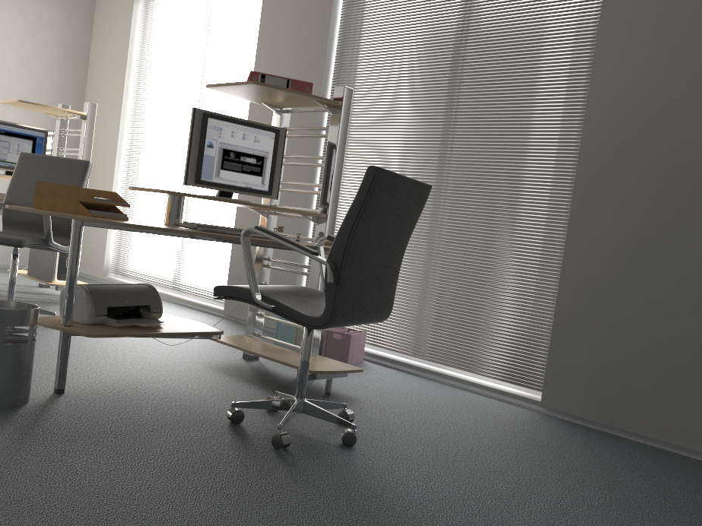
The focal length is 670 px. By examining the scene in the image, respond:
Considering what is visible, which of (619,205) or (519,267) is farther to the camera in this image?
(519,267)

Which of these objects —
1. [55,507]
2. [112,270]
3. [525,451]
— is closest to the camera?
[55,507]

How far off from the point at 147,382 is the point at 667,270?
2506 millimetres

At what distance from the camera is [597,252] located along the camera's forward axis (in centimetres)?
344

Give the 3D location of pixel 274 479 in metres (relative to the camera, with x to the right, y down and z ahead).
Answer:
(-0.24, 0.69, 2.13)

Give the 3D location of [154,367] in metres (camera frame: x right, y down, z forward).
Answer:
(-1.00, 0.53, 3.43)

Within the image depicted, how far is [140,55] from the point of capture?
6675mm

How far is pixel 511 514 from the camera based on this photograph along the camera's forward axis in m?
2.09

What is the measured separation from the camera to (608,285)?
3394mm

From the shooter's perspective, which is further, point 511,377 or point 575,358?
point 511,377

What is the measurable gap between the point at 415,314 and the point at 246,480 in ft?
7.65

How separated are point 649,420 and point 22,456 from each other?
8.89 ft

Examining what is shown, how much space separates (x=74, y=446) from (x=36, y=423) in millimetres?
266

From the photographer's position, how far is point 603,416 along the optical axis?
11.1 ft

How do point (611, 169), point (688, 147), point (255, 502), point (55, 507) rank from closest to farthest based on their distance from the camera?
point (55, 507) → point (255, 502) → point (688, 147) → point (611, 169)

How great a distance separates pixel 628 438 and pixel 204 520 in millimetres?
2283

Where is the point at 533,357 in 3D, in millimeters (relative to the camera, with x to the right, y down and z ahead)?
(1012, 525, 3718)

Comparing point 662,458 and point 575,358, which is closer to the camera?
point 662,458

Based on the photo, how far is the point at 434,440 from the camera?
279cm

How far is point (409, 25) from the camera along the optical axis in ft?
14.6

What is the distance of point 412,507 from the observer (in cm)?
205

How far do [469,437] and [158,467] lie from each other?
1.38m

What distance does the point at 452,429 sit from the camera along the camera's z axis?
9.83 feet
